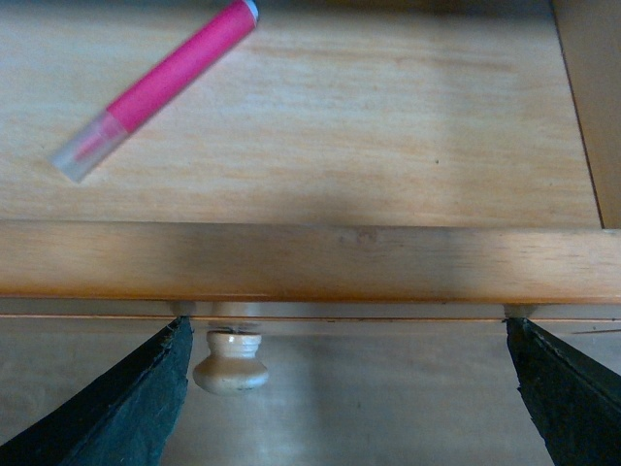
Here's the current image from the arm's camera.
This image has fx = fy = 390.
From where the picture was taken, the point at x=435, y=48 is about 21.3 cm away.
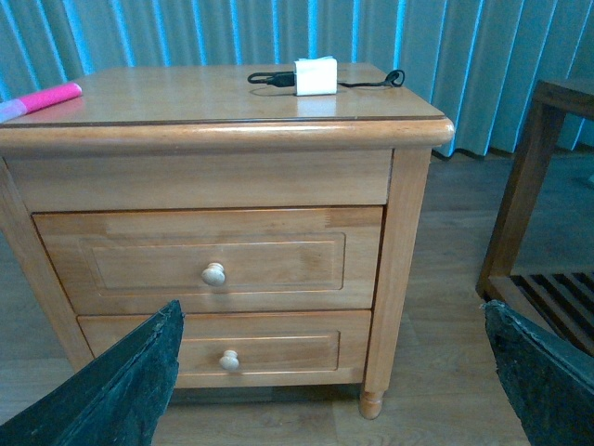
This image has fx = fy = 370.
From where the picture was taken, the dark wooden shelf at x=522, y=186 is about 69.9 cm away.
